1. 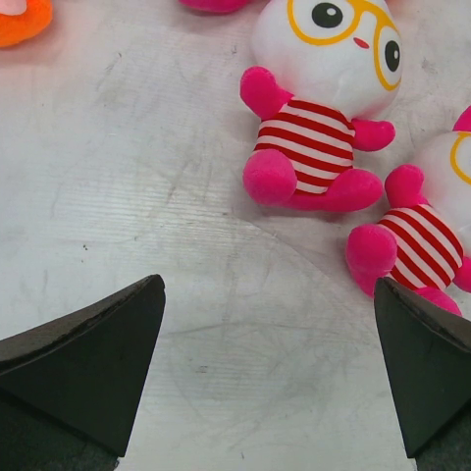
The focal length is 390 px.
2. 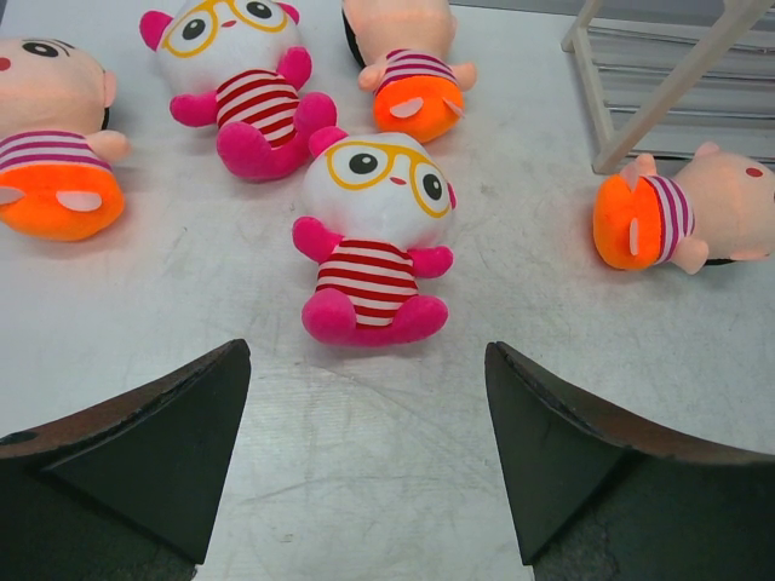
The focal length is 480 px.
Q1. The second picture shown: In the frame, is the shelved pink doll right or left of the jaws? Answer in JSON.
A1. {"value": "left"}

